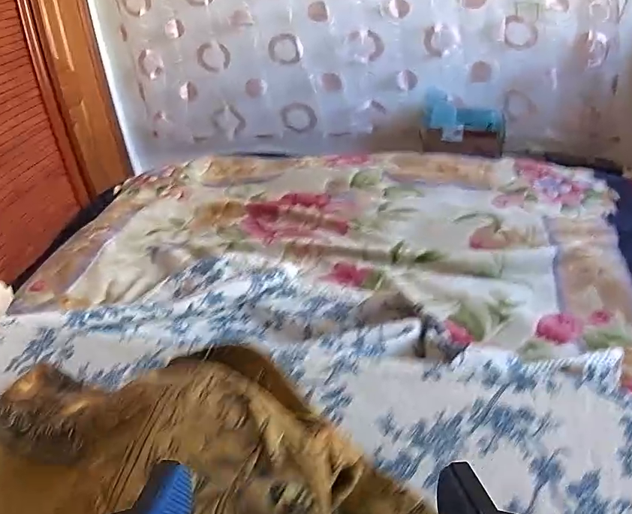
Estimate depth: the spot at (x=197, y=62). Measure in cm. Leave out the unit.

193

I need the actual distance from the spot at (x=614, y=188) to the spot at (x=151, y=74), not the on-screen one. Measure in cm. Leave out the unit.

194

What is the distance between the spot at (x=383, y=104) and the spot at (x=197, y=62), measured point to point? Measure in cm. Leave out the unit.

84

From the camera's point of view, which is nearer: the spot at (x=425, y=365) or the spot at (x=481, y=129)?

spot at (x=425, y=365)

